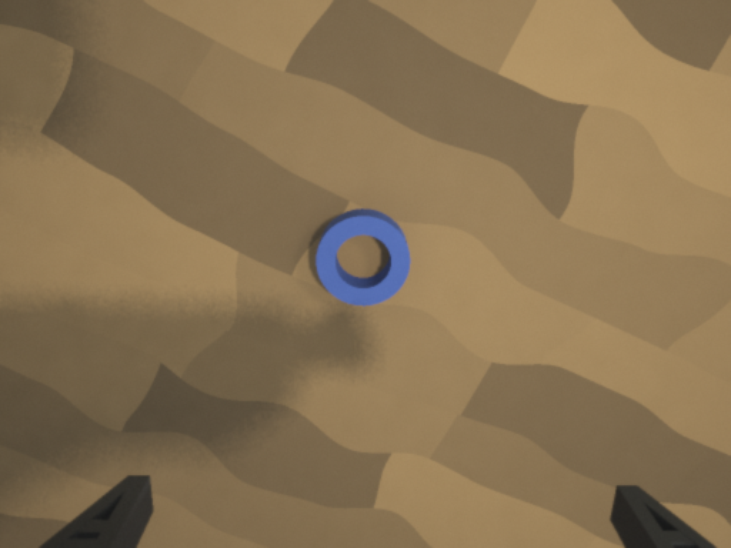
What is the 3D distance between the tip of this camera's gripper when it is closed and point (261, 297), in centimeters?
23.8

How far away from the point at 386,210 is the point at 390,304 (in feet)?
0.20

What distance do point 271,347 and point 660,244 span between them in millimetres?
245

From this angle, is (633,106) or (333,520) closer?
(633,106)

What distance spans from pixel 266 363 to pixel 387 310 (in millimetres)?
85

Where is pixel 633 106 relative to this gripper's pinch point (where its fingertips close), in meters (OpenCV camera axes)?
(0.144, -0.145, 0.189)

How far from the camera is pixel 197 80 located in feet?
1.05

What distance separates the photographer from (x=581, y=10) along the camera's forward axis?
310 mm

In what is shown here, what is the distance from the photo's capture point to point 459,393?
0.38 m

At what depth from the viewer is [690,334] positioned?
0.37 meters

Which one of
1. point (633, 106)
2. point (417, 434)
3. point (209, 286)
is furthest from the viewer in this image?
point (417, 434)

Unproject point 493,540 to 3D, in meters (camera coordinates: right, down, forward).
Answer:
(0.092, 0.191, 0.422)

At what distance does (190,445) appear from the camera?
0.40 metres

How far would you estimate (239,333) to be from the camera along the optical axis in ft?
1.21

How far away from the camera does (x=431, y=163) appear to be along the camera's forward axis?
335mm

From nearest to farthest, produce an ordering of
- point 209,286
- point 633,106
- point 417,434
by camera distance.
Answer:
point 633,106, point 209,286, point 417,434

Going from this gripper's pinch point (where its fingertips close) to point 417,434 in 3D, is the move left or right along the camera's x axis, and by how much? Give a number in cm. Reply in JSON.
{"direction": "right", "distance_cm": 3.1}

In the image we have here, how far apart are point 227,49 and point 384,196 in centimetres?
11.7

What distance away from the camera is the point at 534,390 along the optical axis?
383mm

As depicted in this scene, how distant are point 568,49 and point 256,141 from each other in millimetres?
178

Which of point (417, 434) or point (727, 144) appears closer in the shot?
point (727, 144)

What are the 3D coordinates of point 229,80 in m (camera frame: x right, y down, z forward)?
(-0.074, -0.106, 0.321)

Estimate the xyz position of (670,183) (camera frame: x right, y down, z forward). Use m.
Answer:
(0.176, -0.052, 0.339)

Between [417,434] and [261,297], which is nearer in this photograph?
[261,297]

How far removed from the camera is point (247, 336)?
0.37 metres

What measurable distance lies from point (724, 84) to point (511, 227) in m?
0.14

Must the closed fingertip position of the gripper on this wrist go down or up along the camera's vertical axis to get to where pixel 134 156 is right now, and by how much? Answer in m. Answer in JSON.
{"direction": "up", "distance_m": 0.119}
